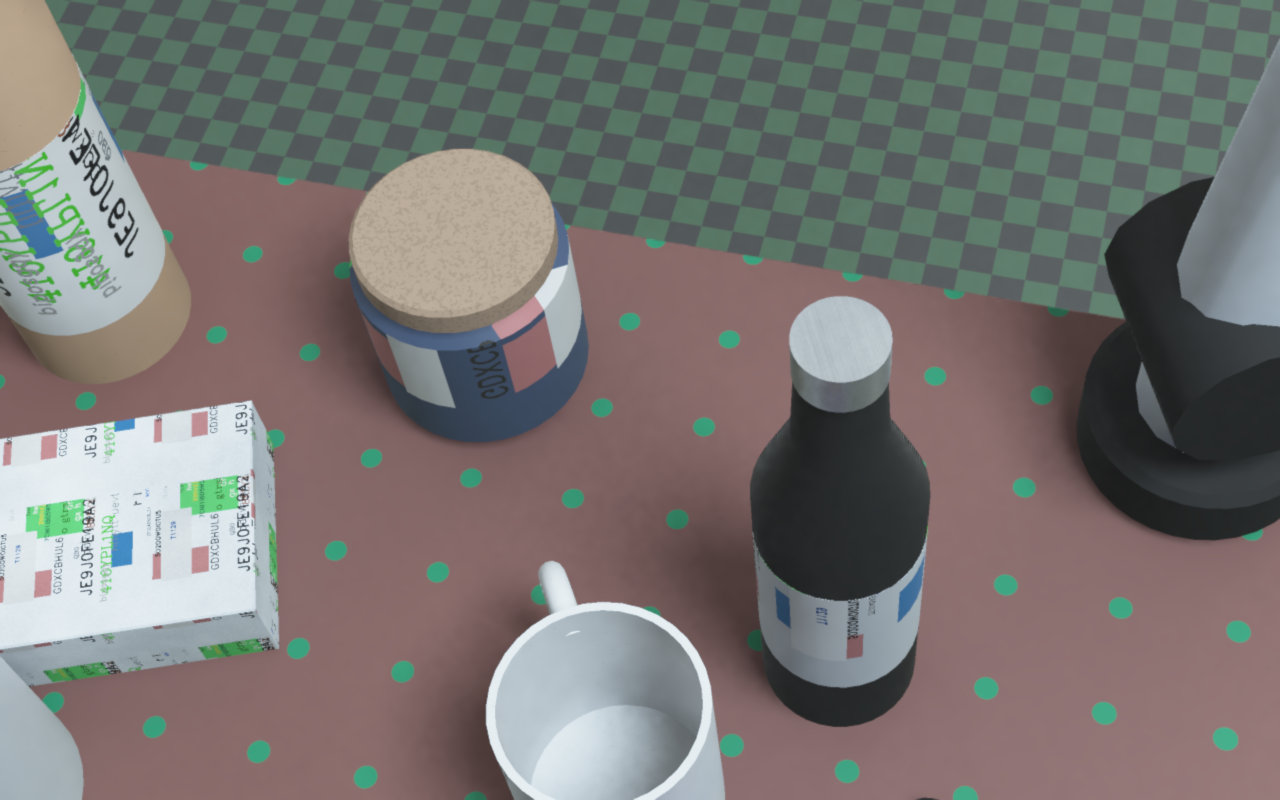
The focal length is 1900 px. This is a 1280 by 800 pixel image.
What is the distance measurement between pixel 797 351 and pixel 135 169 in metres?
0.47

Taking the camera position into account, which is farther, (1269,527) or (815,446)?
(1269,527)

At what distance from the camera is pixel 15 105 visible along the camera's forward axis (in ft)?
2.31

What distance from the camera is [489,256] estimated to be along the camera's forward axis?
29.38 inches

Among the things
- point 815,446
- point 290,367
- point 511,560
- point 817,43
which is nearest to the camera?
point 815,446

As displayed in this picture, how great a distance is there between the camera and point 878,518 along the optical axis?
23.96 inches

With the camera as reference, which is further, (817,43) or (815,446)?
(817,43)

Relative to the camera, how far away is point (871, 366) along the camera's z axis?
21.67 inches

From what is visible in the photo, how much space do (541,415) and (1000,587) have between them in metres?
0.20

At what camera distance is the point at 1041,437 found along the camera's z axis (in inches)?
31.33

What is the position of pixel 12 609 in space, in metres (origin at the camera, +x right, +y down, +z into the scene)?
(-0.248, 0.083, 0.752)

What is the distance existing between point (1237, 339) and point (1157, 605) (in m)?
0.13

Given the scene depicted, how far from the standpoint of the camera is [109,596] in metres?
0.75

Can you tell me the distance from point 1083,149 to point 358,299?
1015 mm

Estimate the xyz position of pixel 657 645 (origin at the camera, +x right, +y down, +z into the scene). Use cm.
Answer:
(0.6, 8.8, 68.4)

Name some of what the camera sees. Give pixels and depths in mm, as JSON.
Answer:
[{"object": "mug", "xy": [603, 706], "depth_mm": 745}, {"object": "bottle", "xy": [839, 525], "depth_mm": 607}]

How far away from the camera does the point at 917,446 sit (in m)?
0.80

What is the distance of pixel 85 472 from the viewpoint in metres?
0.78
